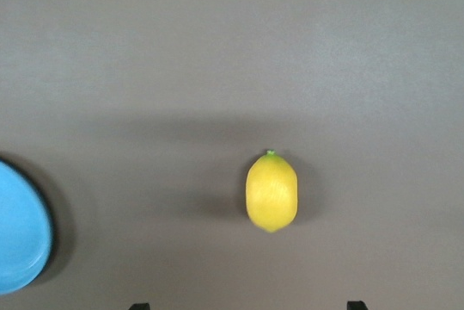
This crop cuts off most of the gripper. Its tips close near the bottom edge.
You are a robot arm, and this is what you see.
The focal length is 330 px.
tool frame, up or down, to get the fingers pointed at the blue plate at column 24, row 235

down

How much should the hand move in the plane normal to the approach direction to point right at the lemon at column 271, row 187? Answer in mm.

right 12 and up 34

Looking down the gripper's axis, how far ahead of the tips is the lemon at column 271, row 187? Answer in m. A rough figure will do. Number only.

0.20

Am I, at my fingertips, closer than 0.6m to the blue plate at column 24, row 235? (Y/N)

Y

